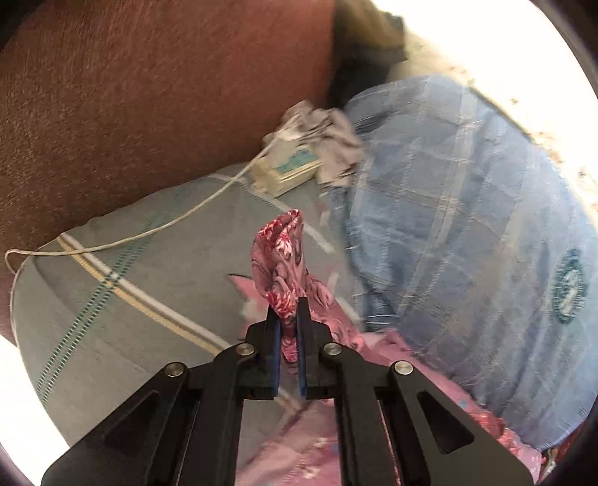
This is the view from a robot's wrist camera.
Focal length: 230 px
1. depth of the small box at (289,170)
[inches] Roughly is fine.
13 in
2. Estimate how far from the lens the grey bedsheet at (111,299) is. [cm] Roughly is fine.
18 cm
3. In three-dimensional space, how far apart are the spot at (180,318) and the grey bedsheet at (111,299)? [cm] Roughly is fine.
8 cm
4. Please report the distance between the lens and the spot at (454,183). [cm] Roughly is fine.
25 cm
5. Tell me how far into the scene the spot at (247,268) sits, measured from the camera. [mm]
273 mm
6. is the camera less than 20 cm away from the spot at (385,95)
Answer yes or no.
no
